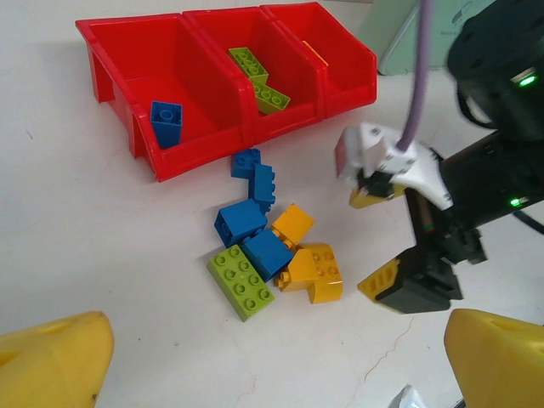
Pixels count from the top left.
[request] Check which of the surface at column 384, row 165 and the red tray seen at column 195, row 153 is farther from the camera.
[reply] the red tray seen at column 195, row 153
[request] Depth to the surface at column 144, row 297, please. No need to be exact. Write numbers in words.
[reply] twenty-nine centimetres
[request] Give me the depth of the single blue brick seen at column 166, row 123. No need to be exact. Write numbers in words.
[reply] thirty-four centimetres
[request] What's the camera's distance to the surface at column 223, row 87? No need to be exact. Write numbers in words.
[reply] thirty-seven centimetres
